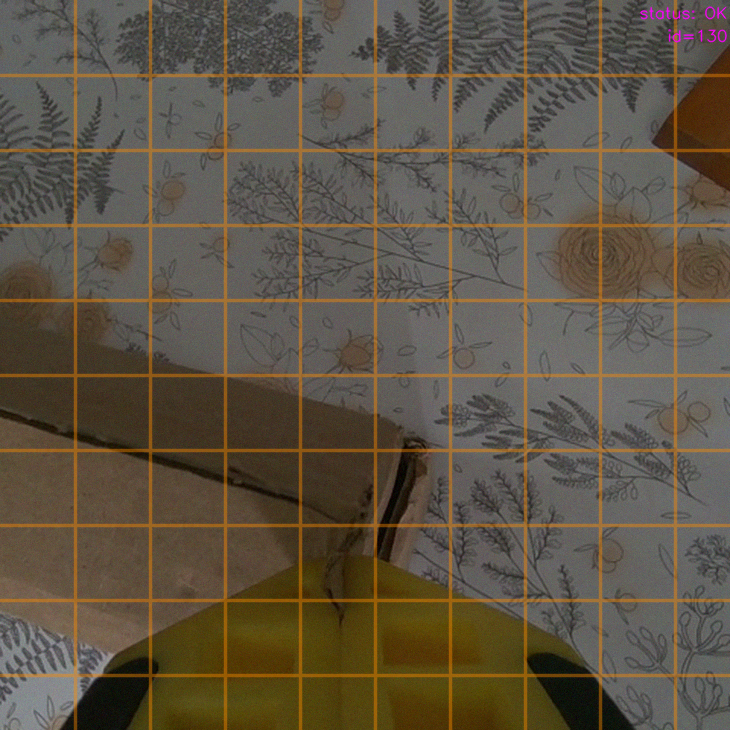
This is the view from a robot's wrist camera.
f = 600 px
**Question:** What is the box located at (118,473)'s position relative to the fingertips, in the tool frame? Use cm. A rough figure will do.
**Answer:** left by 4, up by 1, forward by 2

